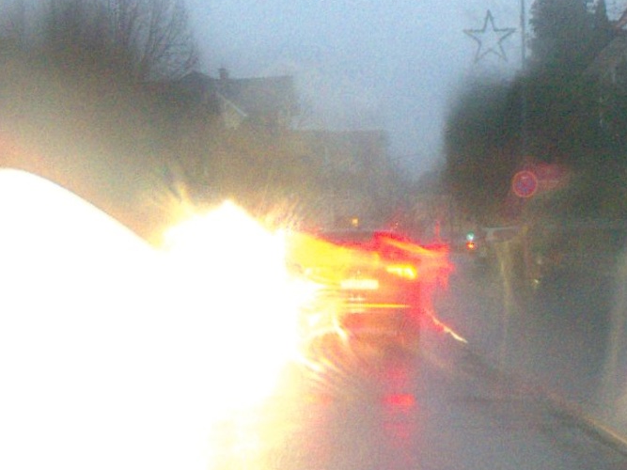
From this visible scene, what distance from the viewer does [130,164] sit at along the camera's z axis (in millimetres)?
48419

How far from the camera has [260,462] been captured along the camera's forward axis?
1054 cm

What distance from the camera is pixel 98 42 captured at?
156 ft

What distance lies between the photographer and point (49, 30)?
48032 millimetres

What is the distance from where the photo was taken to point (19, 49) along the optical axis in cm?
4838

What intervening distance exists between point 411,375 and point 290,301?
1.94m

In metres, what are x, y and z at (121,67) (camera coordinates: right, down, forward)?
(-6.03, -5.03, 48.04)

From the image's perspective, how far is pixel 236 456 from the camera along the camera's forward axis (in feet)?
35.4

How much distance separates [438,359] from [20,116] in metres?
30.4

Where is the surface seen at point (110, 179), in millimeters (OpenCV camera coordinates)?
(-6483, -1707, 48808)

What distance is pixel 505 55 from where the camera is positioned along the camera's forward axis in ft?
120

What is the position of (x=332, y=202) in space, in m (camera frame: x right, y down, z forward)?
(0.26, -0.42, 20.93)

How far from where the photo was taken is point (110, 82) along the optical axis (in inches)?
1878

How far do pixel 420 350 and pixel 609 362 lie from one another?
12.6 feet

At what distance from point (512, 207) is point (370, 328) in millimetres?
16343

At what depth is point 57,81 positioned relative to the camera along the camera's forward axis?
1891 inches
